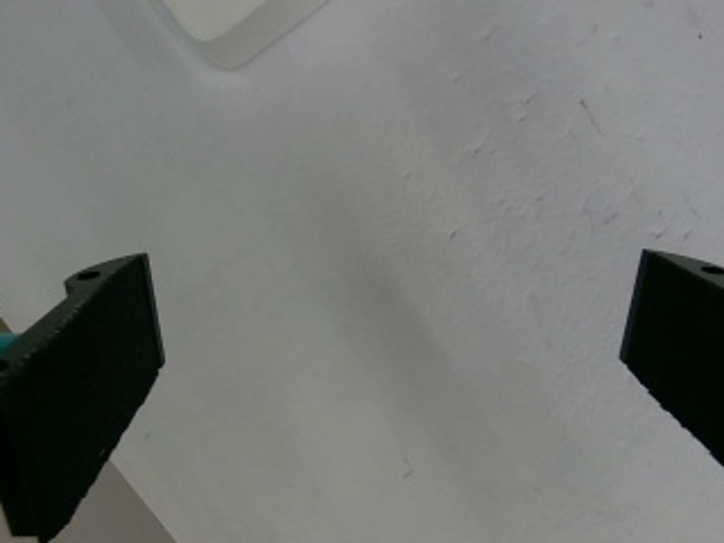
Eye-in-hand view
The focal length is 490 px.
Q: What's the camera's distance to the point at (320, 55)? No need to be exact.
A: Somewhere near 19 cm.
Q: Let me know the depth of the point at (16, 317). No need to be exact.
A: Looks like 19 cm.
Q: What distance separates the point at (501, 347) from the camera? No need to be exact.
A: Depth: 20 cm.
